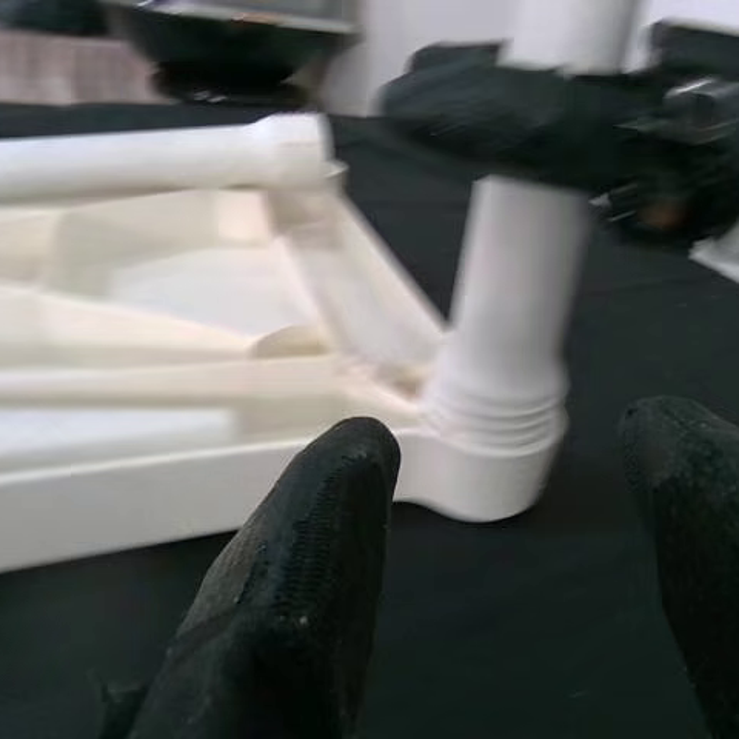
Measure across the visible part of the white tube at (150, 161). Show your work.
True size ≈ 3.3 cm
Edges: (149, 132), (152, 189)
Size in the image = sqrt((152 - 149)^2 + (189 - 132)^2) = 57 px
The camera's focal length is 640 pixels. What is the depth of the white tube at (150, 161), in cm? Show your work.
Depth = focal length * true size / size in the image = 640 * 3.3 / 57 = 37.1 cm
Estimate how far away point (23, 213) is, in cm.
36.2
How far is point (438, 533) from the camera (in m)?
0.242
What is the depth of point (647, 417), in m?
0.092
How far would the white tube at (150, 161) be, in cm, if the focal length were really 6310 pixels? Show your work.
Depth = focal length * true size / size in the image = 6310 * 3.3 / 57 = 365.3 cm
